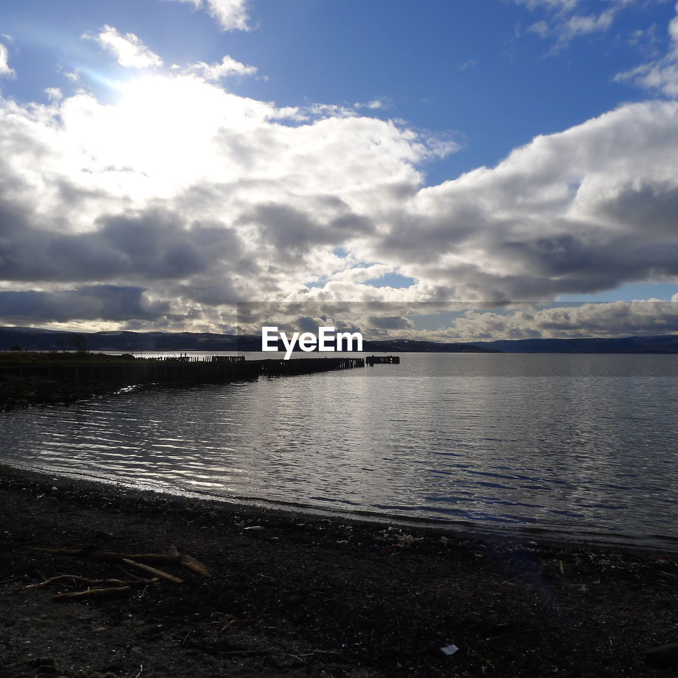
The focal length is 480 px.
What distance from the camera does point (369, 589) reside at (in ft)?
26.3

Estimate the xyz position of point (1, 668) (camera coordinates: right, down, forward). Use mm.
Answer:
(-3734, 3652, 5352)

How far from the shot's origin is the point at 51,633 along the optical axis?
6.23 meters

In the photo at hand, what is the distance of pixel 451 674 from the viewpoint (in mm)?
5758

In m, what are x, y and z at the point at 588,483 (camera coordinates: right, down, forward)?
(8.88, 5.16, 17.22)

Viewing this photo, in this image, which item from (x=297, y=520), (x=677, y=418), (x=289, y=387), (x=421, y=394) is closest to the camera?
(x=297, y=520)

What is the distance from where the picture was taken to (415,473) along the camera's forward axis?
18516 millimetres

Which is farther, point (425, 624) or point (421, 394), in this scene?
point (421, 394)

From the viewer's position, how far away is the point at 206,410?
129ft

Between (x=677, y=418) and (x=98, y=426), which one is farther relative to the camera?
(x=677, y=418)

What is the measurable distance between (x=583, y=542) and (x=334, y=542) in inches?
235

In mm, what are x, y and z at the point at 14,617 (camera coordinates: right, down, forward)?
(-4449, 3817, 6625)

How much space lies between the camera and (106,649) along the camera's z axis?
5938mm

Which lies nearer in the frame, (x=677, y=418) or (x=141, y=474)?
(x=141, y=474)

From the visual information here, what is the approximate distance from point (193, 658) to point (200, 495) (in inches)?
380

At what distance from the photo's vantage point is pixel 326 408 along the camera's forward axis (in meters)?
43.6

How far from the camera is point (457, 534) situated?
11477mm

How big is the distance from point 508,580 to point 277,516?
5949mm

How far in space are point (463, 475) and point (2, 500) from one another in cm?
1470

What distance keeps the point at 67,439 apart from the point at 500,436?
924 inches

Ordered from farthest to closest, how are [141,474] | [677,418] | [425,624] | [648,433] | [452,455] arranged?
[677,418] > [648,433] > [452,455] > [141,474] > [425,624]

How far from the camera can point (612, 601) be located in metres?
7.81

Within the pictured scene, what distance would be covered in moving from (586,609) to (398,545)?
12.4 feet
